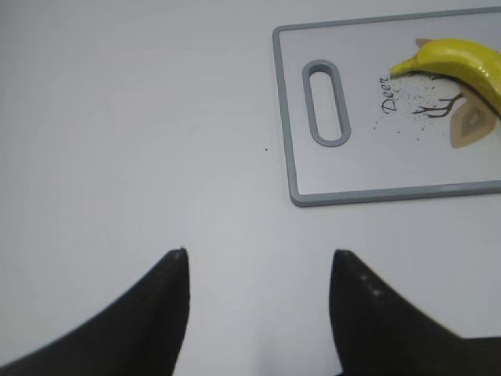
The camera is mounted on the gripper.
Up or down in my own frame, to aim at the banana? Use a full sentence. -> In image space, the end effector points at the banana after moving up.
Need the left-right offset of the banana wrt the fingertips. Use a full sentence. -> In the left-right direction, the banana is displaced from the claw by 0.210 m right.
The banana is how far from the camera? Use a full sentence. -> Seen from the camera, the banana lies at a depth of 0.388 m.
